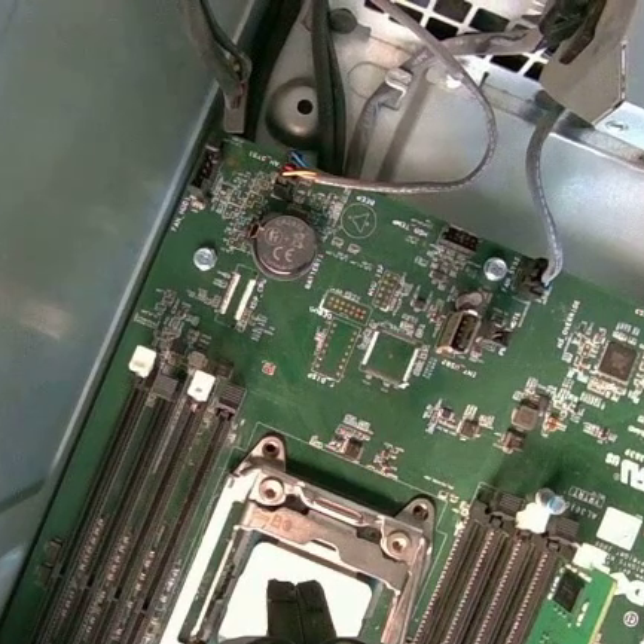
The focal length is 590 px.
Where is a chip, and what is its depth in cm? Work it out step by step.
Location: (616, 365)
Opposite edges: (612, 378), (625, 344)
Size in pixels = √((625 − 612)² + (378 − 344)²) = 36 px
Real size ≈ 1.3 cm
Distance = focal length × real size / size in pixels = 590 × 1.3 / 36 = 21.3 cm
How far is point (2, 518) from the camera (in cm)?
16.8
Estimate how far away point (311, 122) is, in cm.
21.9
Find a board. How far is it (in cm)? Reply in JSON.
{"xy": [385, 417], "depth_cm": 20.4}
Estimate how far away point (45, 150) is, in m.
0.108
